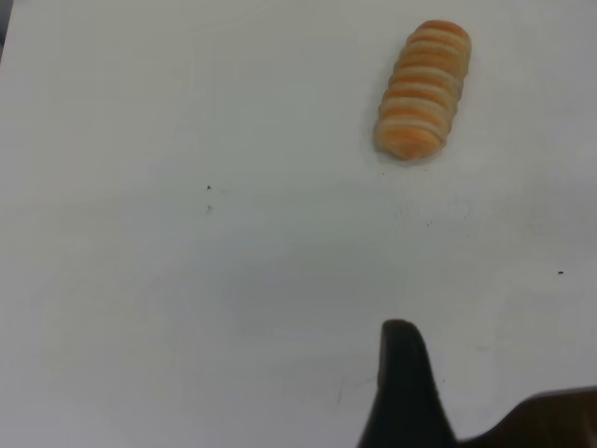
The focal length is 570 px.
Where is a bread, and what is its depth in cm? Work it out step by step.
Location: (422, 89)
Edges: (389, 79), (458, 102)
Span in the image = √((458 - 389)² + (102 - 79)²) = 73 px
Physical span ≈ 6.5 cm
Distance from the camera = focal length × physical span / span in the image = 570 × 6.5 / 73 = 50.8 cm
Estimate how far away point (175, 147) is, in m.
0.53
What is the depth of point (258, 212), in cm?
48.9
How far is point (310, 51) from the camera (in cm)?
57.6
